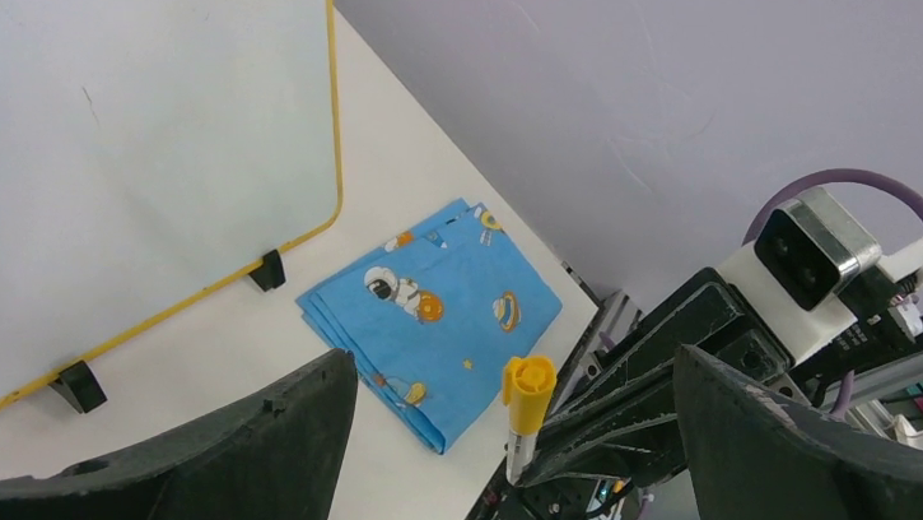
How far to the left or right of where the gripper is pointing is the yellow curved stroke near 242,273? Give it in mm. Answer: From here, 207 mm left.
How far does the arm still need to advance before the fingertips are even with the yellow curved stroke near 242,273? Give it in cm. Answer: Still 19.3 cm.
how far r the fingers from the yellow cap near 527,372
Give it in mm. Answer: 6 mm away.
